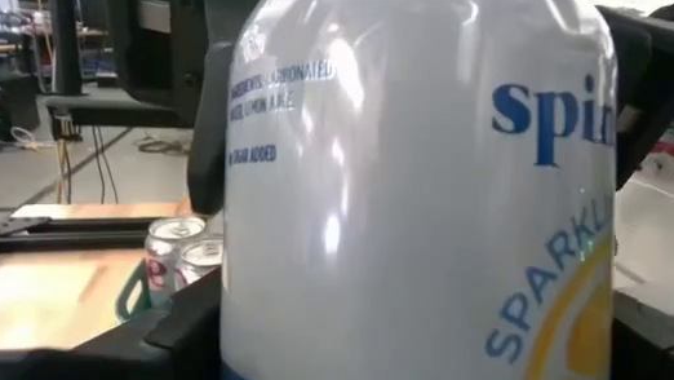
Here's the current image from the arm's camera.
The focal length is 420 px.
measured fingertip distance to the white can at (420, 206) - 56 mm
TCP lateral offset to the silver can at (173, 232) - 189 mm to the left
forward gap from fingertips along the tool axis to the silver can at (173, 232) - 283 mm
